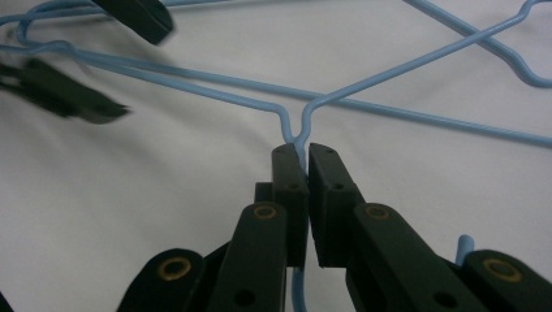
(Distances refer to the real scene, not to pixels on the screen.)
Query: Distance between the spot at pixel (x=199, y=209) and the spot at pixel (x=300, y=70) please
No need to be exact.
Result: Approximately 11 centimetres.
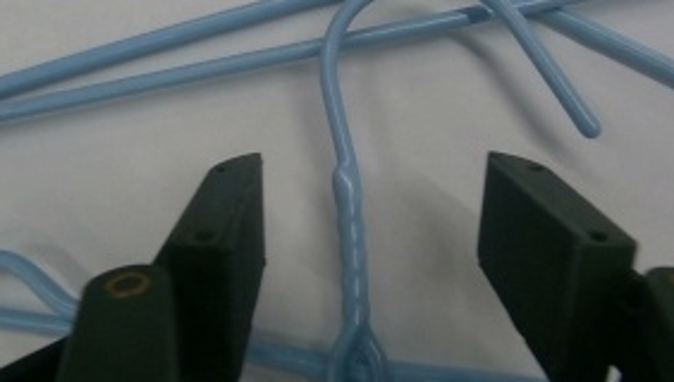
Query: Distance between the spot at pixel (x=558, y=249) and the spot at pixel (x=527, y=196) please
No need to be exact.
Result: Approximately 1 centimetre.
